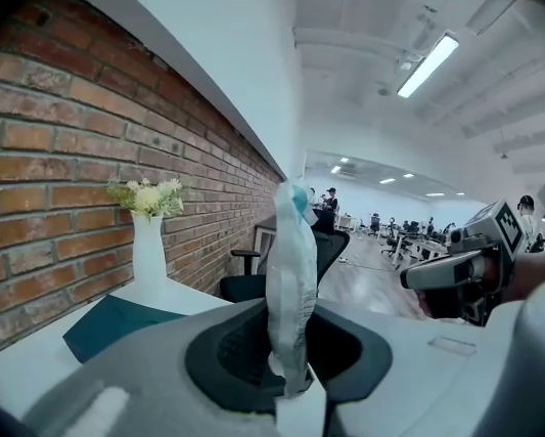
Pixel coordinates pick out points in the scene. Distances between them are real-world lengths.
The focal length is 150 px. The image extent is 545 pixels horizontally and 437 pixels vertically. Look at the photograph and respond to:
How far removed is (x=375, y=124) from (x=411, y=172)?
1216 millimetres

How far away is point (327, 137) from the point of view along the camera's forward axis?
261.8 cm

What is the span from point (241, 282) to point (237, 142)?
3.077 ft

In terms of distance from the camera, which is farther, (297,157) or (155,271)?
(297,157)

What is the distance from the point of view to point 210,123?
0.64 m

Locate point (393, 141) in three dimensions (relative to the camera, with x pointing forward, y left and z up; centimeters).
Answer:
(236.2, -233.4, 153.8)

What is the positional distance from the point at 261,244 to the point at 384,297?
6.269 feet

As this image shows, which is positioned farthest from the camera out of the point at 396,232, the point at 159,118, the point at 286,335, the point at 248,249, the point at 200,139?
the point at 396,232

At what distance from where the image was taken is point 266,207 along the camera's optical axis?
1995mm

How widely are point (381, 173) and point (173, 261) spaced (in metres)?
5.32

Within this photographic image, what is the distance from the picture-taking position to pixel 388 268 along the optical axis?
275.2 centimetres

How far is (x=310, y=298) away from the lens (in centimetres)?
7.1

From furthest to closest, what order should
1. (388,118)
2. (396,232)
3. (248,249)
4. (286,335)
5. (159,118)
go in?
1. (396,232)
2. (388,118)
3. (248,249)
4. (159,118)
5. (286,335)

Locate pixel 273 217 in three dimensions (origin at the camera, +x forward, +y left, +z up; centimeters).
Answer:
(234.9, -1.5, 1.7)

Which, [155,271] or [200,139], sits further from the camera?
[200,139]

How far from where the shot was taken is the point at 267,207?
2064mm

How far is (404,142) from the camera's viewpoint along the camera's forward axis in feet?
7.57

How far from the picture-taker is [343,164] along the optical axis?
168.46 inches

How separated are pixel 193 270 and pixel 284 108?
1586 millimetres

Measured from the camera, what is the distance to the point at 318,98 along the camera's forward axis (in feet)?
8.19

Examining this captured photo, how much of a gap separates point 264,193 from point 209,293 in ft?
4.02

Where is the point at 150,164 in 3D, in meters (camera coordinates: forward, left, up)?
(0.409, 0.386, 0.174)
